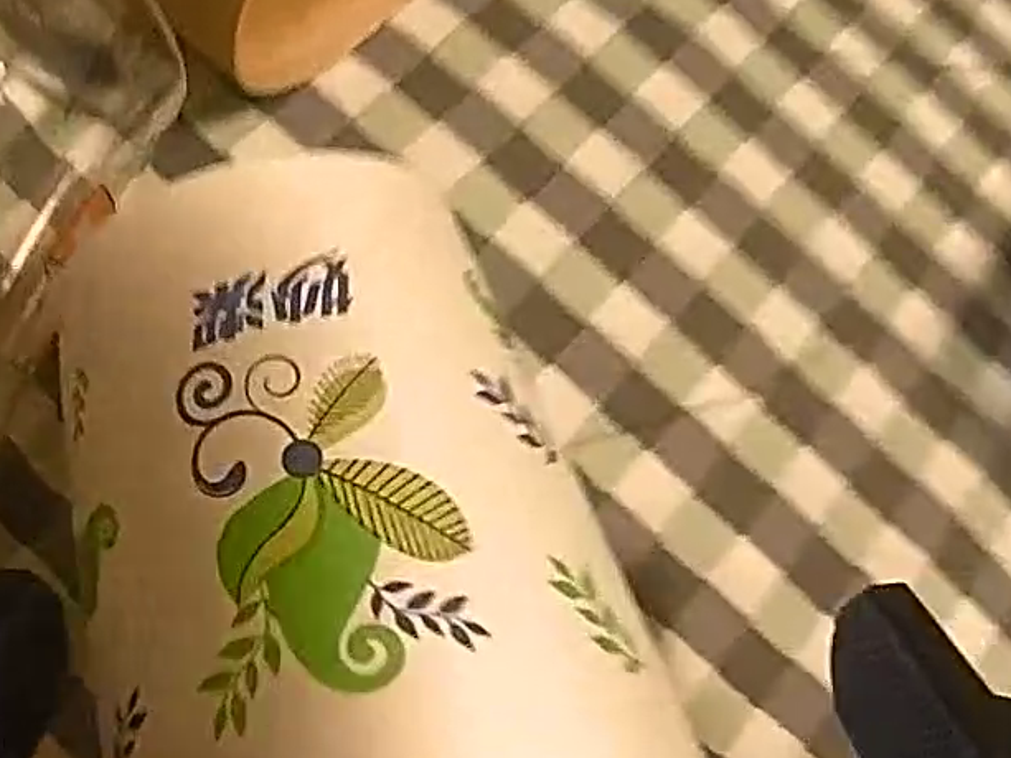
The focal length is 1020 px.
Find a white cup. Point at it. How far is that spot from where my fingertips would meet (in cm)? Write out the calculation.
Where the fingertips would meet: pixel (461, 581), depth ≈ 12.9 cm
White cup: pixel (393, 732), depth ≈ 7.8 cm
Forward = object depth − fingertip depth = 7.8 − 12.9 = -5.1 cm
Right of the fingertips ≈ -0.6 cm
Down from the fingertips ≈ -0.1 cm
Total distance = √(forward² + right² + down²) = √((-5.1)² + (-0.6)² + (-0.1)²) = 5.1 cm
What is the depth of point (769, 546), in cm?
15.2
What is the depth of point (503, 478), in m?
0.096
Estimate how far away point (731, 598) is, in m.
0.149
